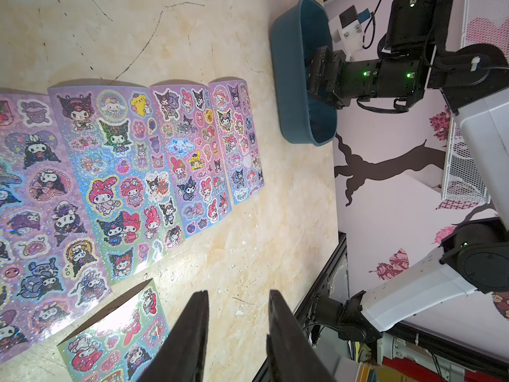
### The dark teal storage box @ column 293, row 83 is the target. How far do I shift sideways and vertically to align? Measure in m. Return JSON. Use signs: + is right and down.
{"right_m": 0.105, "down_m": -0.065}

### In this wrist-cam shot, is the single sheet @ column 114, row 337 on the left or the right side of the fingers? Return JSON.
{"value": "left"}

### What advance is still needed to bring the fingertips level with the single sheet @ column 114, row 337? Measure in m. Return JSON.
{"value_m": 0.057}

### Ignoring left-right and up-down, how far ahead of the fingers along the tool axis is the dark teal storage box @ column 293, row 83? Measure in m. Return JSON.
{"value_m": 0.344}

